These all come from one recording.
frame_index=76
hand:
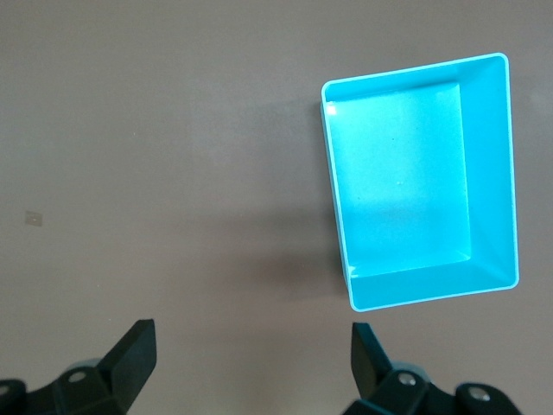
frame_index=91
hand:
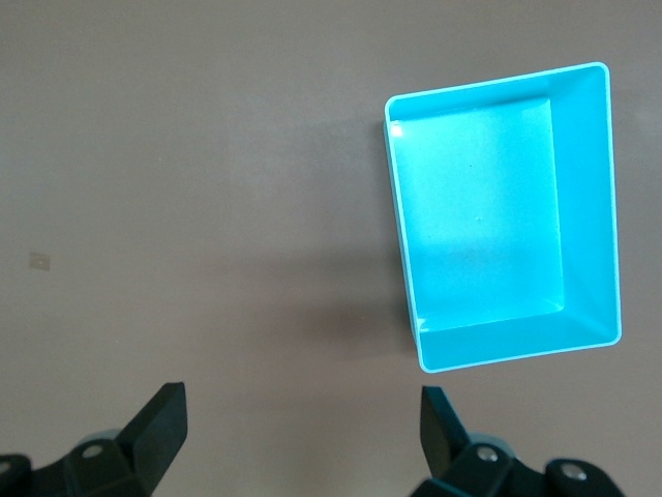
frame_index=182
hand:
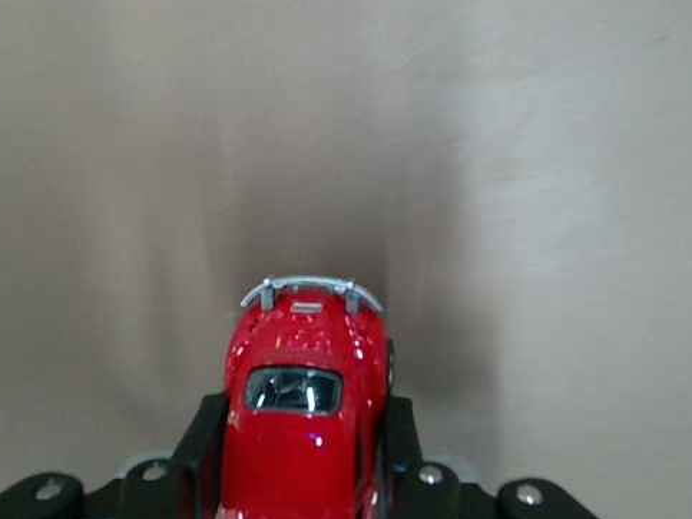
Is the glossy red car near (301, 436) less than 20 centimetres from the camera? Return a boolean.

true

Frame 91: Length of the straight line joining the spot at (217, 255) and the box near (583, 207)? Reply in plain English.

distance from the spot at (217, 255) to the box near (583, 207) is roughly 47.8 centimetres

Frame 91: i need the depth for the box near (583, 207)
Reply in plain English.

Measured from the camera, the box near (583, 207) is 49.0 centimetres away.

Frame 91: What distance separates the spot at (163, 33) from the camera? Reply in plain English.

Along the camera's viewing axis, the spot at (163, 33) is 51.5 centimetres out.

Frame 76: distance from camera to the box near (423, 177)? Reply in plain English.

The box near (423, 177) sits 54.5 centimetres from the camera.

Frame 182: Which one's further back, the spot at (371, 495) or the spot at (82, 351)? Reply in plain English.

Of the two, the spot at (371, 495) and the spot at (82, 351), the farther is the spot at (82, 351).

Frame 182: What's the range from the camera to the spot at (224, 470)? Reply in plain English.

The spot at (224, 470) has a depth from the camera of 13.7 centimetres.

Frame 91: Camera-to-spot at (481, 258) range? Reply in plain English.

The z-distance from the camera to the spot at (481, 258) is 55.4 centimetres.

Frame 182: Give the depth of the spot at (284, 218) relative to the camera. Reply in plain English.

Relative to the camera, the spot at (284, 218) sits at a depth of 18.2 centimetres.

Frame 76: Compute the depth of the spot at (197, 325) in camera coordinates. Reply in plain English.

The photo places the spot at (197, 325) at a depth of 58.7 centimetres.

